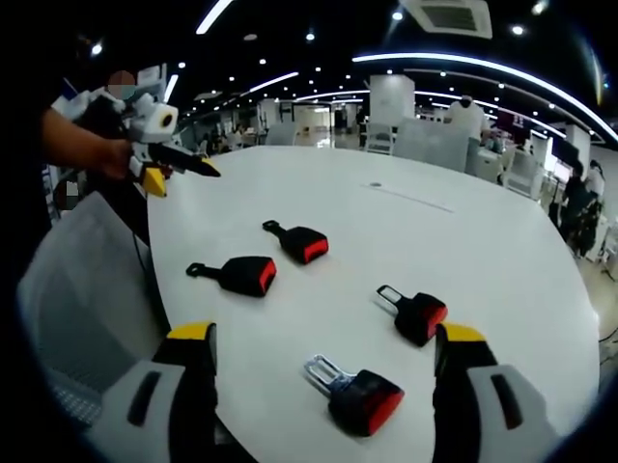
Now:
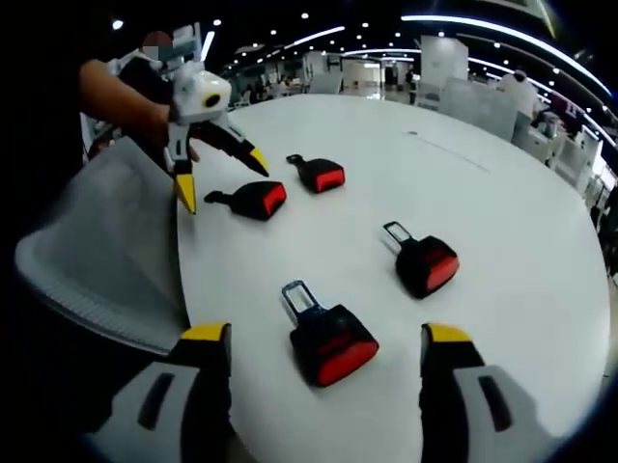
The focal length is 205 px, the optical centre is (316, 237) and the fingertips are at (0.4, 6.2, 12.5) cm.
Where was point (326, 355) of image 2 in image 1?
[370, 411]
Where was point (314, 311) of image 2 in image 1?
[341, 380]
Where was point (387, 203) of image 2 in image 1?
[371, 264]
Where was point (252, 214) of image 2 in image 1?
[245, 291]
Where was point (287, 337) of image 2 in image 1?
[325, 408]
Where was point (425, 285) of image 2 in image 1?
[426, 334]
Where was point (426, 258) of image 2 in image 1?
[423, 313]
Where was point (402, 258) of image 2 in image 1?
[400, 317]
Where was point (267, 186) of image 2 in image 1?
[259, 263]
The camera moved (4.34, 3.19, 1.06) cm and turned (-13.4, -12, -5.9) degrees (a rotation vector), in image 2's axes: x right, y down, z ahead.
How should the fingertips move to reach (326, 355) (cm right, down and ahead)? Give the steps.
In image 1: (370, 411)
Lens distortion: too large to triangulate
Depth ≈ 11.0 cm
Right of the camera ≈ 0.6 cm
Down from the camera ≈ 7.2 cm
From the fingertips = (right, down, depth) - fingertips = (0.6, 7.2, 11.0) - (0.4, 6.2, 12.5) = (0.2, 1.0, -1.5) cm
Is that point where the fingertips would close? yes
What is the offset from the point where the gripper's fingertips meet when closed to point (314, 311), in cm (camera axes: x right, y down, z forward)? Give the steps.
In image 1: (341, 380)
Lens distortion: significant, but it mostly cancels in the depth
Corrected for the turn = (341, 380) rotated by (13.4, 12, 5.9) degrees = (369, 325)
Disparity in x = 369 - 314 = 55 px
Pixels from centre = 369 - 316 = 53 px
Depth = (focal length · move right - pixels from centre · move ahead) / disparity = (205 · 4.34 - 53 · 1.06) / 55 = (889.7 - 56.18) / 55 = 833.52 / 55 = 15.2 cm
Right of the camera ≈ -0.2 cm
Down from the camera ≈ 5.7 cm
From the fingertips = (right, down, depth) - fingertips = (-0.2, 5.7, 15.2) - (0.4, 6.2, 12.5) = (-0.6, -0.5, 2.7) cm
Is that point where the fingertips would close? no
